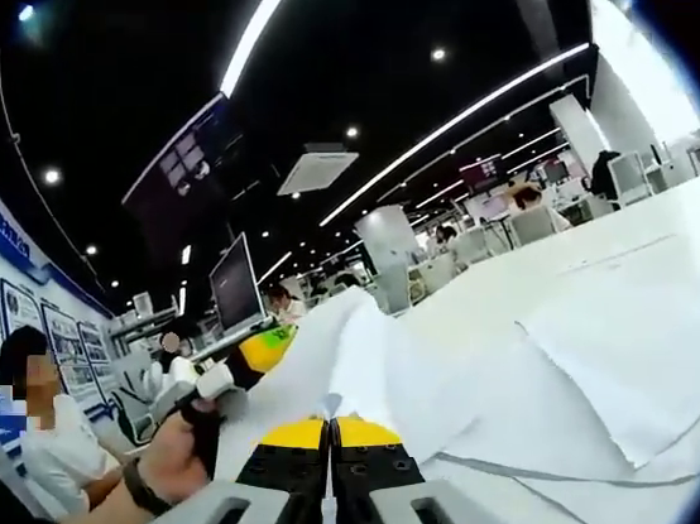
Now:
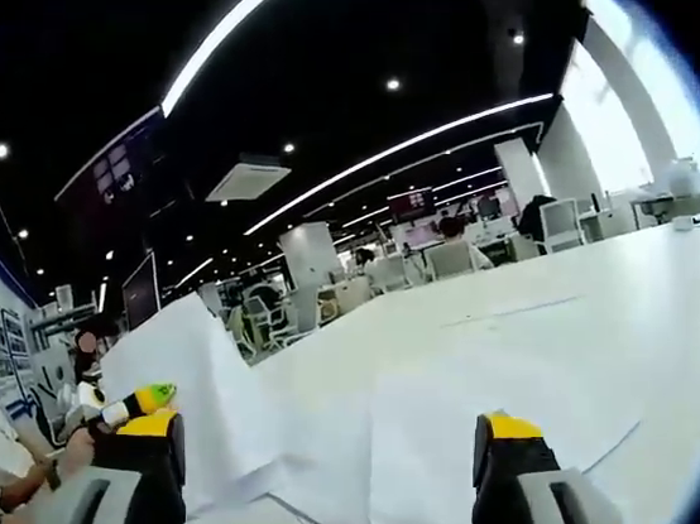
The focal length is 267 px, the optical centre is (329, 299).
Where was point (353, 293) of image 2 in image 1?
[438, 271]
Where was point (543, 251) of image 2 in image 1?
[618, 208]
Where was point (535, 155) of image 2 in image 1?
[588, 111]
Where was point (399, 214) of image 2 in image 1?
[474, 185]
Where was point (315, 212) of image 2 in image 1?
[388, 195]
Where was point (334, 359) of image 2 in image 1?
[460, 318]
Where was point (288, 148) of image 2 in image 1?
[351, 132]
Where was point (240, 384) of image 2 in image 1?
[395, 333]
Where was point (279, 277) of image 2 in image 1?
[359, 265]
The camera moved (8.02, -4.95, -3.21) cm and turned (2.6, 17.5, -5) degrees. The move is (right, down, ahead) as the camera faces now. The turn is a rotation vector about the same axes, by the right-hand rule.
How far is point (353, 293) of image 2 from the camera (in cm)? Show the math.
Match in image 1: (438, 271)
Lens distortion: too large to triangulate
Depth by eye ≈ 388.9 cm
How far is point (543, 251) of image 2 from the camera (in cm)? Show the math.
Match in image 1: (618, 208)
Lens distortion: too large to triangulate
Depth by eye ≈ 192.6 cm
